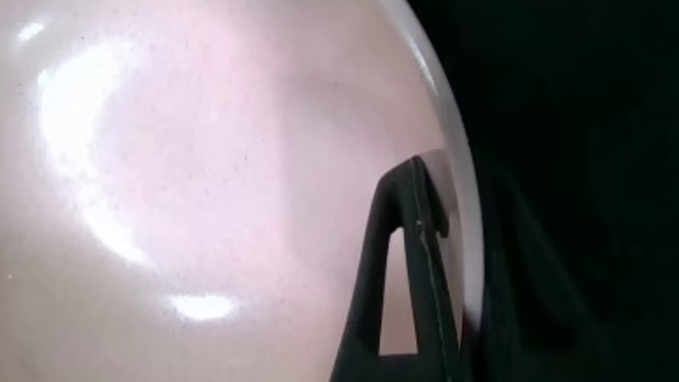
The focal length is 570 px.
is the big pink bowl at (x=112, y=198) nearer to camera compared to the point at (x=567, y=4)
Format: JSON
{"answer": false}
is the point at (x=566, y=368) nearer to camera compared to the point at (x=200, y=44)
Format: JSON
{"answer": true}
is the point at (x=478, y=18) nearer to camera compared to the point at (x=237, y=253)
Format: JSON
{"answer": true}
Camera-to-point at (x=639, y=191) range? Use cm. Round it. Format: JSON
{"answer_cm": 15}
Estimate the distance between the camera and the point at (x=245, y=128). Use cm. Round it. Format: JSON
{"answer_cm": 14}
